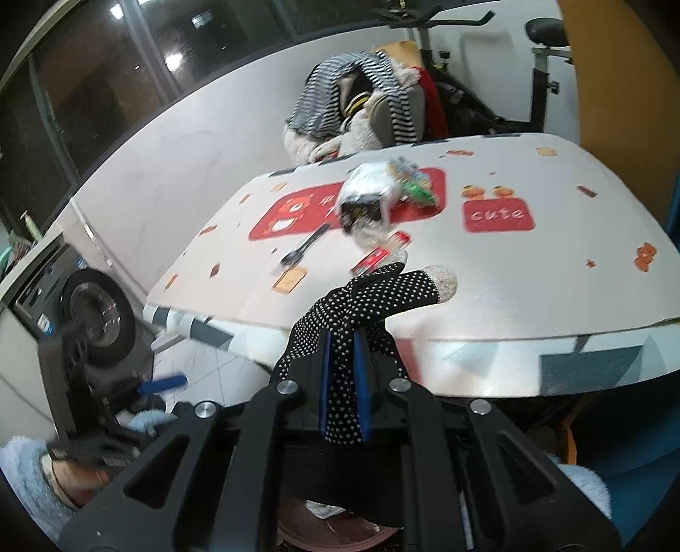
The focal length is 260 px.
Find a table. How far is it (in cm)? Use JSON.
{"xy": [489, 272], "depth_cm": 23.4}
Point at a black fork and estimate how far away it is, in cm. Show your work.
Pixel: (304, 249)
Edge pixels: (282, 268), (329, 224)
Span in the image = √((329 − 282)² + (268 − 224)²) = 64 px
Real span ≈ 10.2 cm
Distance from the camera = focal length × real span / span in the image = 260 × 10.2 / 64 = 41.4 cm
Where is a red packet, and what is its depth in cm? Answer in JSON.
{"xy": [374, 259], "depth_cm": 30.4}
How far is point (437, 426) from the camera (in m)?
0.06
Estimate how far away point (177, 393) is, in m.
0.92
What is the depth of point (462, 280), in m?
0.24
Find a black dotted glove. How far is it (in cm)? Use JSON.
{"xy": [374, 297], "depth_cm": 13.2}
